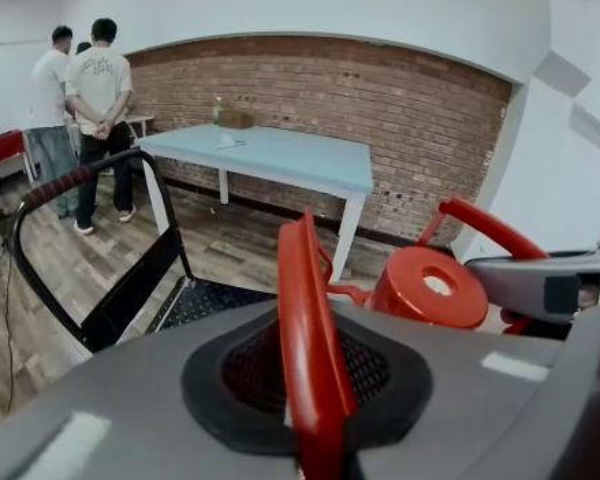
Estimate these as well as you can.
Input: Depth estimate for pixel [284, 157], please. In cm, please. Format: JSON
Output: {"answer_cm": 79.3}
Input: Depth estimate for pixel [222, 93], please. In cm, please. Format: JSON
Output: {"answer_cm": 130.1}
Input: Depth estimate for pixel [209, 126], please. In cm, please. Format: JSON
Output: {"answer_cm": 121.7}
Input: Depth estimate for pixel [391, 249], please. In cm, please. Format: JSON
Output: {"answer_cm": 161.6}
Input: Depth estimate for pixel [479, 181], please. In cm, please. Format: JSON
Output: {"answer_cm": 117.0}
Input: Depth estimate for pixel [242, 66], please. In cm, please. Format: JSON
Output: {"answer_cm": 114.0}
